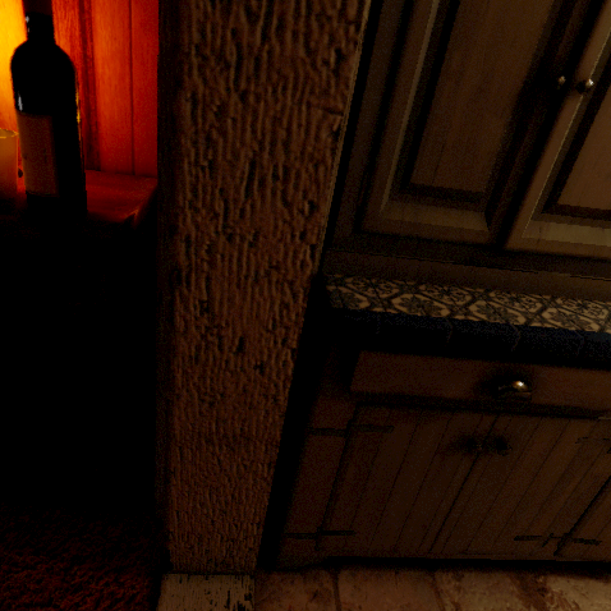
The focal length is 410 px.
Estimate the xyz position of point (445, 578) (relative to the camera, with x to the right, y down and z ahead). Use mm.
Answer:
(376, 735, 1207)

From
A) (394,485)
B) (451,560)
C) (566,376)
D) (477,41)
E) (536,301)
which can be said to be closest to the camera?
(477,41)

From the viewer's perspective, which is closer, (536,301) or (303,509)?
(536,301)

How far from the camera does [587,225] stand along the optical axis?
861 mm

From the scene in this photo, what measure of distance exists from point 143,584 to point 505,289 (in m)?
1.10

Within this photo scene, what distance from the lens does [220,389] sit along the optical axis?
76 cm

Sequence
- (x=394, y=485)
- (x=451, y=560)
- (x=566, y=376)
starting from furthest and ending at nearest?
1. (x=451, y=560)
2. (x=394, y=485)
3. (x=566, y=376)

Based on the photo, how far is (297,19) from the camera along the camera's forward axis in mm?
469

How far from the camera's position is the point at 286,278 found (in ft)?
2.15

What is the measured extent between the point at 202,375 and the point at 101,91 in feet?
2.84

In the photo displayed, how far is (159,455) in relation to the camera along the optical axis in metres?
1.05

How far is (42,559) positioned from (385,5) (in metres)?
1.42

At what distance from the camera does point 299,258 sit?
25.1 inches

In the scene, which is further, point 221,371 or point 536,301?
point 536,301

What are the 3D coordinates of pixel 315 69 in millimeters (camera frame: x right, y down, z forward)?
(11, -303, 500)

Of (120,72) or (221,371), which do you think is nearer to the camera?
(221,371)

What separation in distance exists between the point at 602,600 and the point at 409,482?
2.46 feet

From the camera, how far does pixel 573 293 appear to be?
3.05ft

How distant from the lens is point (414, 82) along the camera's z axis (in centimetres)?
68

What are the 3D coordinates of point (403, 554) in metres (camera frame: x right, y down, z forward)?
(0.25, 0.64, 1.15)

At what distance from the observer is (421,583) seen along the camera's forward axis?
118 cm

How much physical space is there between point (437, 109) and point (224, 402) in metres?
0.65

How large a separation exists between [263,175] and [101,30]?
2.70 feet
